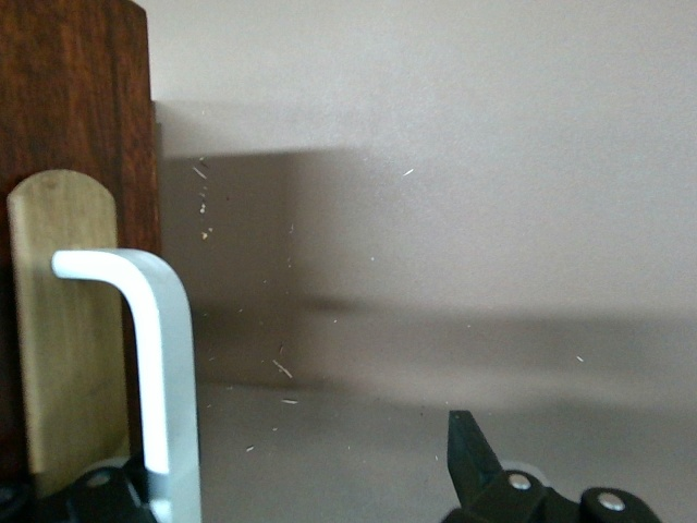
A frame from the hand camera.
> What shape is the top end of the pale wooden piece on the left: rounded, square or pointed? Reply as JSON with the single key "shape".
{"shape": "rounded"}
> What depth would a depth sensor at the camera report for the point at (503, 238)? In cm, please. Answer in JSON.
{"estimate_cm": 25.0}
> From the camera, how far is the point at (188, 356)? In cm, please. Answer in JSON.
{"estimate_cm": 11.4}
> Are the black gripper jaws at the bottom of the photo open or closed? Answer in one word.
Open
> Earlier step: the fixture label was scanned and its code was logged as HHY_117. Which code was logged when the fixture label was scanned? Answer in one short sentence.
The logged code was HHY_117.
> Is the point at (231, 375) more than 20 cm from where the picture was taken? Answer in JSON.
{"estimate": true}
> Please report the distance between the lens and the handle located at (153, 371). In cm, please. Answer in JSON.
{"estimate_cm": 10.7}
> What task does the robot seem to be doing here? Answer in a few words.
Reaching to grasp a handle
